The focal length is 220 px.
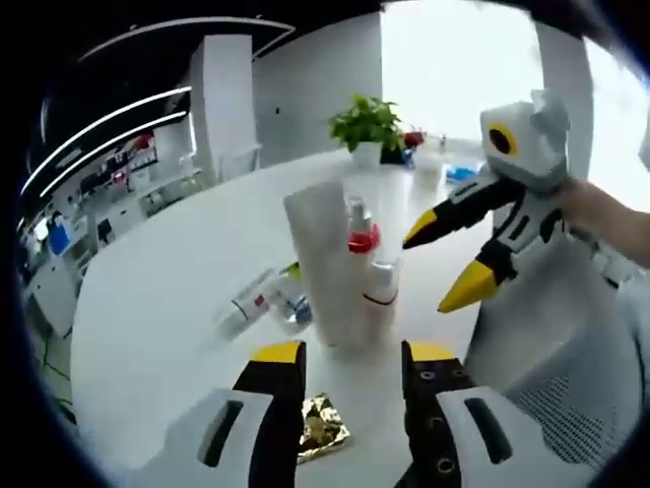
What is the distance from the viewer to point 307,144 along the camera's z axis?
2.59 metres

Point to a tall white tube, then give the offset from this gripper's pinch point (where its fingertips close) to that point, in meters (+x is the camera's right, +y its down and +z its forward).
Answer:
[316,254], offset (-0.017, -0.048, 0.015)

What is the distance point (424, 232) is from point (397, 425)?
19.0 centimetres

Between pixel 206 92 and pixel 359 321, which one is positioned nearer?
pixel 359 321

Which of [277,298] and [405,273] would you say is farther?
[405,273]

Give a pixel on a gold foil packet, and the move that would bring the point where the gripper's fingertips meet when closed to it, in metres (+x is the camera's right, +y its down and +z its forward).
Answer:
[325,431], offset (-0.017, 0.118, 0.023)

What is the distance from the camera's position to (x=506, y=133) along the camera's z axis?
10.8 cm

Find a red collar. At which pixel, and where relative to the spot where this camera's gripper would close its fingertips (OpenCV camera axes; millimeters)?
[363, 240], offset (16, -59, 60)

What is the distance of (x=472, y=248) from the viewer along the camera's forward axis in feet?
1.28

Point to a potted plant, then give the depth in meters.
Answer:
[366, 124], 0.825 meters

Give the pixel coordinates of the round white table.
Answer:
(153, 285)

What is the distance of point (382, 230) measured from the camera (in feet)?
1.50

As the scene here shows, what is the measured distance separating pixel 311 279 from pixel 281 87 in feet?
10.48

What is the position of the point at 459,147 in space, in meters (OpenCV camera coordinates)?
(1.069, -0.972, 1.677)

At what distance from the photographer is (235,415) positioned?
1.92 inches

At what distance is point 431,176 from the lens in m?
0.71

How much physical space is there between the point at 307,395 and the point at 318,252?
6.11 inches

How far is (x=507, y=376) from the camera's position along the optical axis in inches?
6.61

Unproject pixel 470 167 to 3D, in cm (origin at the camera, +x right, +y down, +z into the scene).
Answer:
(50.4, -33.9, 72.6)

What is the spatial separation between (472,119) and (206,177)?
308.2 cm

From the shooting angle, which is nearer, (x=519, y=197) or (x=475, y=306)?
(x=519, y=197)

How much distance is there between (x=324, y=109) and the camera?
221.3cm
